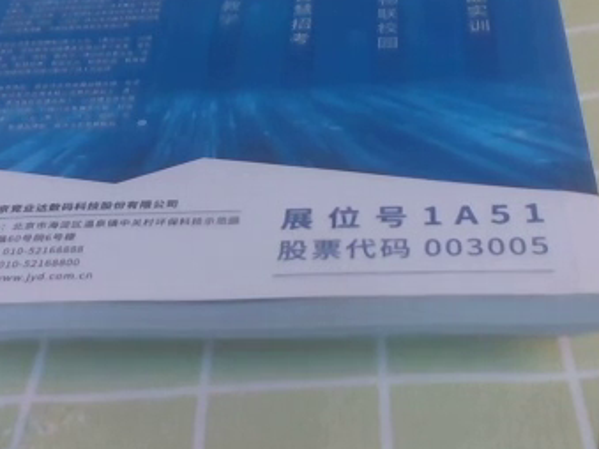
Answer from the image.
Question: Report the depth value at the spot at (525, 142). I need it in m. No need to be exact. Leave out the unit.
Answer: 0.30

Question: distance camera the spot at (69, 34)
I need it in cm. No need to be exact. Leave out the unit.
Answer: 36

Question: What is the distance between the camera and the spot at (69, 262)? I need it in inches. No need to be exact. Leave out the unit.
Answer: 11

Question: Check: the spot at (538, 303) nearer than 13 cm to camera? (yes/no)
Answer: No

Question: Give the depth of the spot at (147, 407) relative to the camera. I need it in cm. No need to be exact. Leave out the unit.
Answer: 28

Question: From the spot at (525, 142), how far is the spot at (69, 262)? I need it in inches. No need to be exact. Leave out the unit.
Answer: 5

